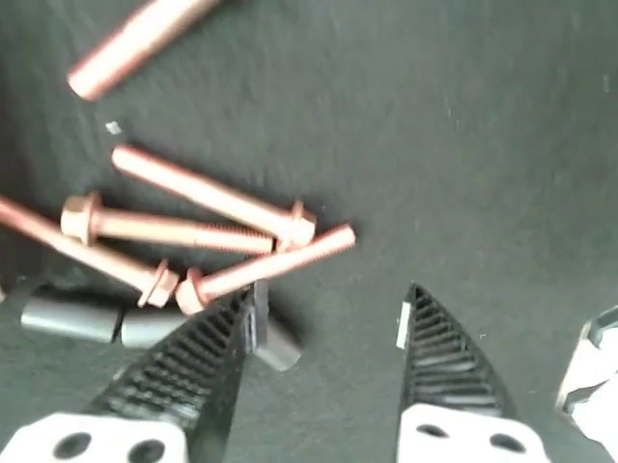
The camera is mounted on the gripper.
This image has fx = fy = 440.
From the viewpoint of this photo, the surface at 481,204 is 17.3 cm away.
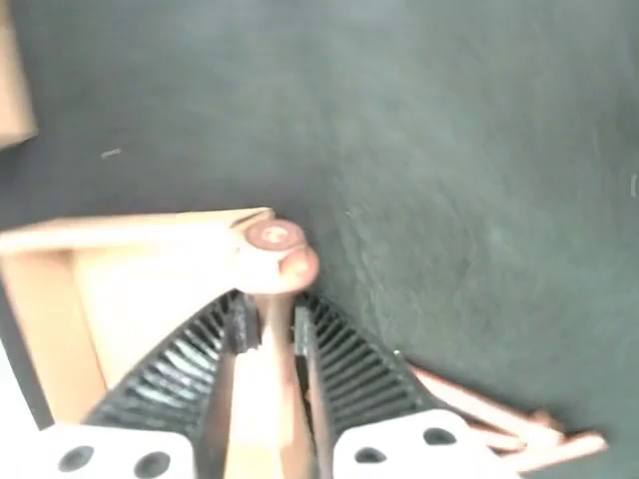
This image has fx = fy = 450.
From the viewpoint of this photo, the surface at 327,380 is 9.6 cm away.
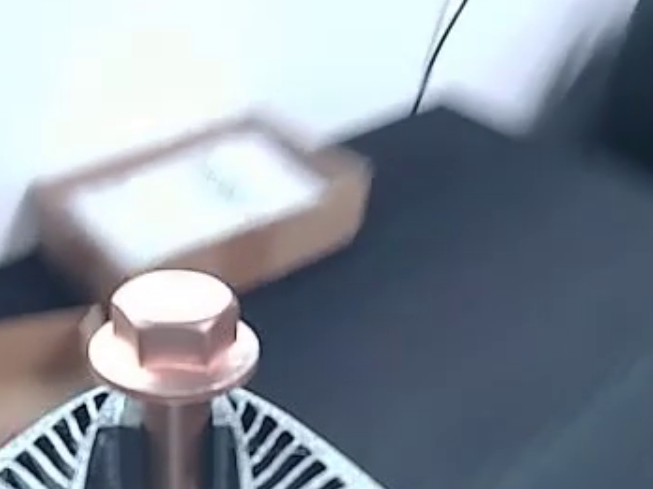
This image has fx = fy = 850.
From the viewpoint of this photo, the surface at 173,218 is 55.0 cm away.
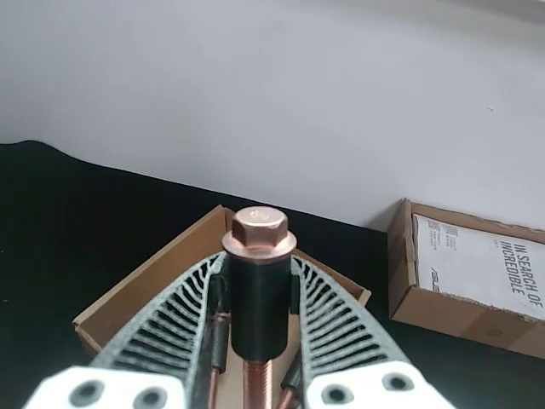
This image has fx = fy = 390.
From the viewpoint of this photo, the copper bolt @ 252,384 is 13.6 cm away.
